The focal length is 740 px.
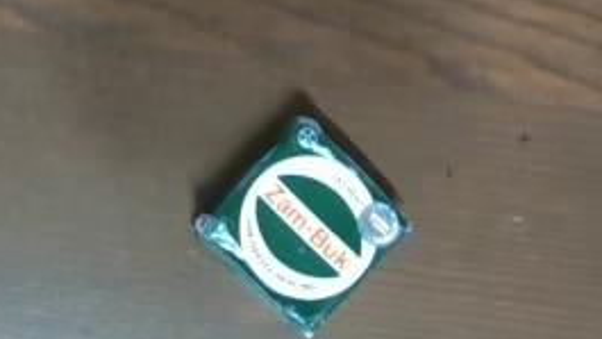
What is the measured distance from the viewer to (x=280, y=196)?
0.953ft

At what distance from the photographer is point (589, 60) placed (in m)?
0.353

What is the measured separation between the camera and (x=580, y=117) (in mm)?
350

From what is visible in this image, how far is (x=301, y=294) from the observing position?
289mm

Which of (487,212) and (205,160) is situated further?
(487,212)

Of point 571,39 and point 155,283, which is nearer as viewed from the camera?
point 155,283

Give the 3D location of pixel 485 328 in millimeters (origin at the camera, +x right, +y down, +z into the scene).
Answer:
(80, 71, 333)

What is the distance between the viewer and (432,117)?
333 mm

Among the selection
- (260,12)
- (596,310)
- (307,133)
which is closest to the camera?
(307,133)

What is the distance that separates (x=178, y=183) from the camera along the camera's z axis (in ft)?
0.998

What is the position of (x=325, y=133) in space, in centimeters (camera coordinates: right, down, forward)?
(0.9, -1.5, 32.1)

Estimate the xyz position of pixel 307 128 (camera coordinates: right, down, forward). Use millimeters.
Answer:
(2, -16, 294)

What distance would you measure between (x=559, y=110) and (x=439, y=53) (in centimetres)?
6.1

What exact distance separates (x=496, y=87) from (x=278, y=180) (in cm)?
11.4

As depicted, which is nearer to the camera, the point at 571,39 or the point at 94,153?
the point at 94,153

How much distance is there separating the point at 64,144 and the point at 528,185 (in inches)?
7.98

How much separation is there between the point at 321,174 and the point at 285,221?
0.94 inches

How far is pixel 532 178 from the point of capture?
0.343 m

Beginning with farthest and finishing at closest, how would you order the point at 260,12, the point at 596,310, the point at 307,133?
the point at 596,310 > the point at 260,12 > the point at 307,133

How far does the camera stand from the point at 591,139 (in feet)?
1.151

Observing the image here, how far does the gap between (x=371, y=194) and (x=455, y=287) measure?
0.066 m

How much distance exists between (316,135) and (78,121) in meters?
0.097

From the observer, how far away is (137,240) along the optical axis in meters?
0.299
